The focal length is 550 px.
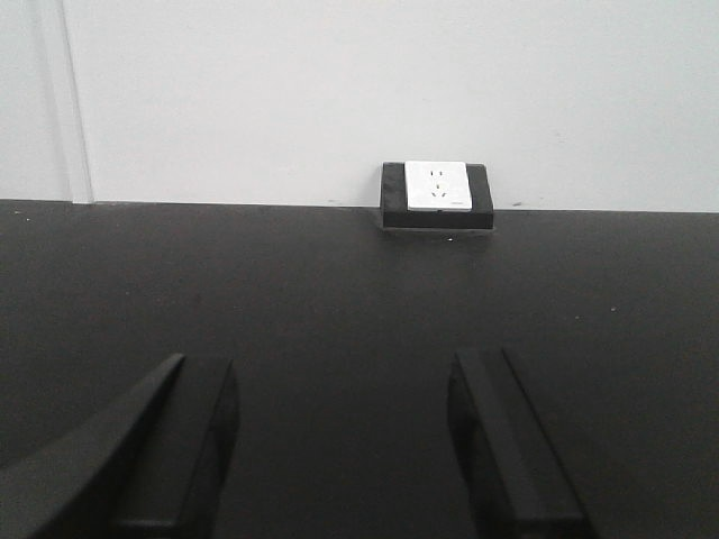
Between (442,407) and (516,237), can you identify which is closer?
(442,407)

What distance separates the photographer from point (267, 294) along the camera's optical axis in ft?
1.797

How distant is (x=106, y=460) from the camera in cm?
7.7

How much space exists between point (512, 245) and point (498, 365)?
59.8cm

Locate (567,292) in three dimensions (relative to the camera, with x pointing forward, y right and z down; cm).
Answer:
(56.7, 22.9, 4.6)

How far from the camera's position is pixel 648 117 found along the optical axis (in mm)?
757

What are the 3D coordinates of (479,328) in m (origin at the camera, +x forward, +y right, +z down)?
(0.495, 0.122, 0.072)

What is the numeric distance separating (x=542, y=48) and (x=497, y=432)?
0.732 m

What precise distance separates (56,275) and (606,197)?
718 millimetres

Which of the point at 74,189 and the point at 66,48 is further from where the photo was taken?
the point at 74,189

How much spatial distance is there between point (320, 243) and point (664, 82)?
50.5cm

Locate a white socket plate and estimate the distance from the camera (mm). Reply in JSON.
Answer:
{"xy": [437, 194], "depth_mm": 736}

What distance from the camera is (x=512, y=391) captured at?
0.332 ft

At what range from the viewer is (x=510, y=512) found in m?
0.076

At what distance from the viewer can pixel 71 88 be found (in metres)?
0.734

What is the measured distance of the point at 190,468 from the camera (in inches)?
3.23

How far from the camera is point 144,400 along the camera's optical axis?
3.75 inches

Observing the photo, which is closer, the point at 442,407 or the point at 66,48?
the point at 442,407

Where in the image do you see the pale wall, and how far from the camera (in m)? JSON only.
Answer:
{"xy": [338, 91], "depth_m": 0.742}
